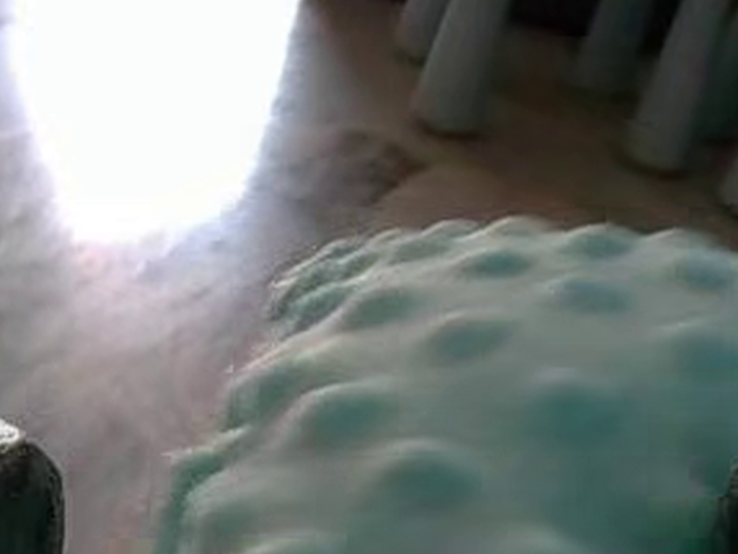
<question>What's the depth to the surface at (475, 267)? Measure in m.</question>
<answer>0.161 m.</answer>
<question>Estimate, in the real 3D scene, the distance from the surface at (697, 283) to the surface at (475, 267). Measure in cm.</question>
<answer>3.2 cm.</answer>
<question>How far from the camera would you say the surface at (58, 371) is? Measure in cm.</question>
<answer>72.9 cm.</answer>
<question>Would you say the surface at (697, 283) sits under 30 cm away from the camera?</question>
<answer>Yes.</answer>
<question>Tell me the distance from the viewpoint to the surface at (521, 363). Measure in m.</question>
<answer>0.124 m.</answer>
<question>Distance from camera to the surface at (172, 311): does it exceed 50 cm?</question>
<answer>Yes.</answer>
